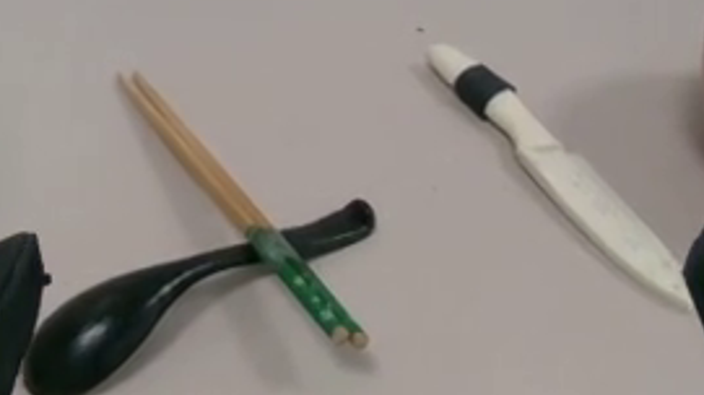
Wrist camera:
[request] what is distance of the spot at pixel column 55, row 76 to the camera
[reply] 18.7 inches
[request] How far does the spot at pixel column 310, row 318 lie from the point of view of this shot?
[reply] 13.4 inches
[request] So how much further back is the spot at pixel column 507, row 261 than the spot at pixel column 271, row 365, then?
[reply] 2.0 inches
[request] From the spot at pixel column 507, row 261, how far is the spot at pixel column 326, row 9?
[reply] 9.4 inches
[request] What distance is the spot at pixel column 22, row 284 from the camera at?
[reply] 4.5 inches
